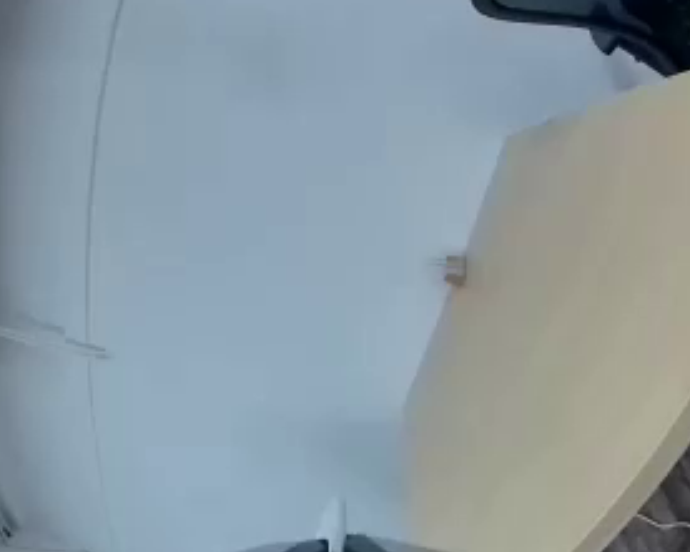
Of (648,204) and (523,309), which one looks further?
(523,309)

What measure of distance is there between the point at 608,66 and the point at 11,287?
2.61 meters

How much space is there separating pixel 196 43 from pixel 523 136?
1.08 meters

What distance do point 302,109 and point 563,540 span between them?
128.5 centimetres

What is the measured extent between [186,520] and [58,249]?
156.4 centimetres

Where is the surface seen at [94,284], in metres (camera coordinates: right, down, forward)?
(-1.072, 0.001, 1.473)

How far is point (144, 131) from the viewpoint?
1.30 m

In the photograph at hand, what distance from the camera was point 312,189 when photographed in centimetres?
127.7

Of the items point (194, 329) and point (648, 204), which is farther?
point (194, 329)

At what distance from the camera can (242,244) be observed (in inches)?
53.21

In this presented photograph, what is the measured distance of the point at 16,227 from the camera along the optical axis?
4.758 feet

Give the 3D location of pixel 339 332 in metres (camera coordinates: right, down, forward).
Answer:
(-0.019, 0.204, 1.378)

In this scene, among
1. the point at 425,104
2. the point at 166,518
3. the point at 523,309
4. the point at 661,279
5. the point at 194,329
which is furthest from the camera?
the point at 166,518

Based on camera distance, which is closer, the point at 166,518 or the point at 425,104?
the point at 425,104

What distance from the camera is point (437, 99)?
1.17 meters

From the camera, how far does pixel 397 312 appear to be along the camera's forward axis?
4.363 feet

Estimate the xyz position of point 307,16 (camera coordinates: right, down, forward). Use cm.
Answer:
(-11.7, -84.2, 115.5)

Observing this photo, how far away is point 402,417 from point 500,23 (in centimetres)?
140.8

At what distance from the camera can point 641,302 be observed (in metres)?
0.39

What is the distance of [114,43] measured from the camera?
124.2 centimetres

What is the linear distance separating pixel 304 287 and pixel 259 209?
0.31 meters

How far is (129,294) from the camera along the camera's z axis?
146.0 cm

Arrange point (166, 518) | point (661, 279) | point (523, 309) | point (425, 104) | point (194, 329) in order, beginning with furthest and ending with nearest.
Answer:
1. point (166, 518)
2. point (194, 329)
3. point (425, 104)
4. point (523, 309)
5. point (661, 279)
